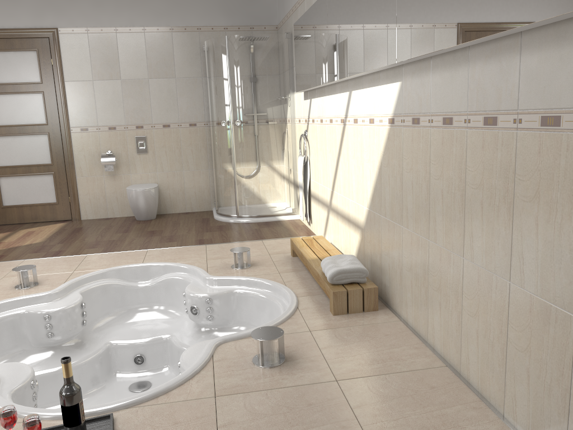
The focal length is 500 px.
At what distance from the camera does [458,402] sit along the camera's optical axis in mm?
1865

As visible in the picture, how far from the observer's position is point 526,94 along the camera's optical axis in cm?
152

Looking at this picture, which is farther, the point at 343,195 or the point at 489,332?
the point at 343,195

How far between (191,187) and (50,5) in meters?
2.46

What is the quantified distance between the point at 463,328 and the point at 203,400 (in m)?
1.08

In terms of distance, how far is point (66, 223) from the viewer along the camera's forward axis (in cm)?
563

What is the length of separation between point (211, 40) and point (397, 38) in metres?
3.26

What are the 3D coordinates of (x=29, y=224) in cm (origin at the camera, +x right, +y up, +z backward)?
(-292, -11, -565)

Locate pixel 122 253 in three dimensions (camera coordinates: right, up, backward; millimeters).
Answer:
(-1396, -327, -4233)

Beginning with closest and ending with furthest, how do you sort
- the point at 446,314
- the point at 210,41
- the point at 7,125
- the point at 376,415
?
the point at 376,415
the point at 446,314
the point at 210,41
the point at 7,125

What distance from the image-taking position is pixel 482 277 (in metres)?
1.84

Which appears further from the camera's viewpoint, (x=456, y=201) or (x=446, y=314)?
(x=446, y=314)

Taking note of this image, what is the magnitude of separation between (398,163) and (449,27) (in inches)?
34.1

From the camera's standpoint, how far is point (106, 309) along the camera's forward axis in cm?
367

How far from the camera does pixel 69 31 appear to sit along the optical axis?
17.8ft

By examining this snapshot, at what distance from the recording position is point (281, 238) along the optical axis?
4511 mm

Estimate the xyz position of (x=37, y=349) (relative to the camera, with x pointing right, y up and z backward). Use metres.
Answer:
(-1.61, -0.86, -3.20)

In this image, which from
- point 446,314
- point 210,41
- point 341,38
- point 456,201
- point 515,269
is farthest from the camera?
point 210,41

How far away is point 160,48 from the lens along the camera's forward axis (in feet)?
18.4

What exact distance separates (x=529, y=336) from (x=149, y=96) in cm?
504

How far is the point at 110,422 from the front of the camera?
1768mm

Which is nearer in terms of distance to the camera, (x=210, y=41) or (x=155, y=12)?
(x=210, y=41)

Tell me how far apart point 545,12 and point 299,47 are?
321 cm
